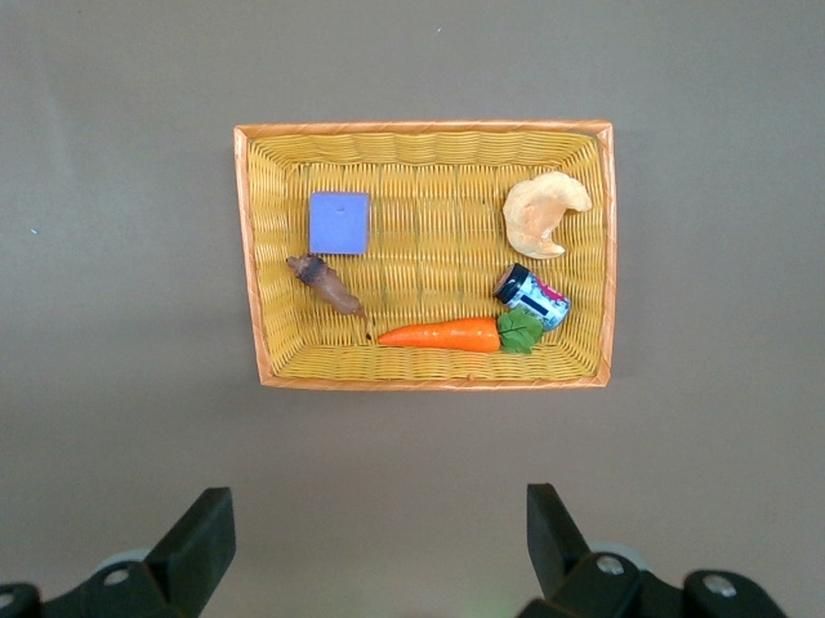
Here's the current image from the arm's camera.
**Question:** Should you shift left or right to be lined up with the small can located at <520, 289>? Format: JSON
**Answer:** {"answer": "right"}

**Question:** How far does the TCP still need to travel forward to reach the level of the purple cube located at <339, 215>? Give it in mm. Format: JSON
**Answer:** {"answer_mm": 382}

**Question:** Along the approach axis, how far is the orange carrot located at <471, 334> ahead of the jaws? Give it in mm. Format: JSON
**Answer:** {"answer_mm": 413}

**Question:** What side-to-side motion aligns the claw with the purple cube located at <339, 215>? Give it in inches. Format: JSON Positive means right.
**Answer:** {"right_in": -2.6}

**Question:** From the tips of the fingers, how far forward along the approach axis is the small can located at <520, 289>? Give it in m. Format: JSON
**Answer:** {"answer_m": 0.395}

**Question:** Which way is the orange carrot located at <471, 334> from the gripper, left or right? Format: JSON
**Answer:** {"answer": "right"}

